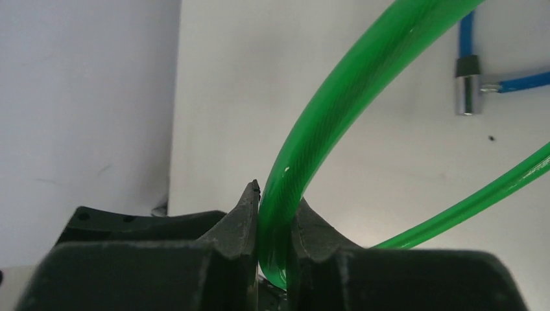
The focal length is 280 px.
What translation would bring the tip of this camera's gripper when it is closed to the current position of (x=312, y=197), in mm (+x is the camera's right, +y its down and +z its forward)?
(55, 48, 279)

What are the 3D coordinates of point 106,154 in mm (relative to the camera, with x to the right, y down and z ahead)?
(-362, -2, 589)

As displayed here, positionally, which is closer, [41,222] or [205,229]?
[205,229]

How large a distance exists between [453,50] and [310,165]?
30.8cm

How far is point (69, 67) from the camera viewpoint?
50.0 cm

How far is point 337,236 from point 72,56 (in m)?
0.606

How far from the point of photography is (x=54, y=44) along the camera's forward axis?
475 millimetres

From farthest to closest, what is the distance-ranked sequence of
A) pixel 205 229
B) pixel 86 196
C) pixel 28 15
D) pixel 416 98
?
pixel 86 196 > pixel 28 15 > pixel 416 98 > pixel 205 229

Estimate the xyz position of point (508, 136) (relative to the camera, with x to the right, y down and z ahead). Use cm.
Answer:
(23.7, -2.0, 28.4)

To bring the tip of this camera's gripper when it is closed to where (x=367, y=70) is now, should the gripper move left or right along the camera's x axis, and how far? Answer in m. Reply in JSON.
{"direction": "right", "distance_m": 0.026}

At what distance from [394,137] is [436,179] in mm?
69

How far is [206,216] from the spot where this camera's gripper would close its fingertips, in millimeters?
88

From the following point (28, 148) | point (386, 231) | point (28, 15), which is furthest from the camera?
point (28, 148)

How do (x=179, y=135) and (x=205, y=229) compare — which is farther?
(x=179, y=135)

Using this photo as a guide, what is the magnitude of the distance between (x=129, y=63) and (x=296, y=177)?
61.3 centimetres

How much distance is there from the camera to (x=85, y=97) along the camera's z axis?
1.742 ft

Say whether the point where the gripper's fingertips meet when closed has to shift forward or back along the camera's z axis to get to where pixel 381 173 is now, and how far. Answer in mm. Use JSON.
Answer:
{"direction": "forward", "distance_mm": 215}

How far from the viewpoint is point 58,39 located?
47.6cm

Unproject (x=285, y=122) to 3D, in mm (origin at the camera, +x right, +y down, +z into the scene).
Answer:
(12, -53, 446)

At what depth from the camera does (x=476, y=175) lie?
303mm

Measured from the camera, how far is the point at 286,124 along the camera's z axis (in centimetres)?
44.4

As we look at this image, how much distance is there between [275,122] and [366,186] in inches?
6.89

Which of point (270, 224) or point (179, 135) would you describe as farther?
point (179, 135)

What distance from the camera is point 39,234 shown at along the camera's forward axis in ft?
1.732

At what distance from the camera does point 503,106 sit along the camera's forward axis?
28.4cm

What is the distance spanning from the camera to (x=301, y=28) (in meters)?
0.415

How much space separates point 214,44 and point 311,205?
0.346 metres
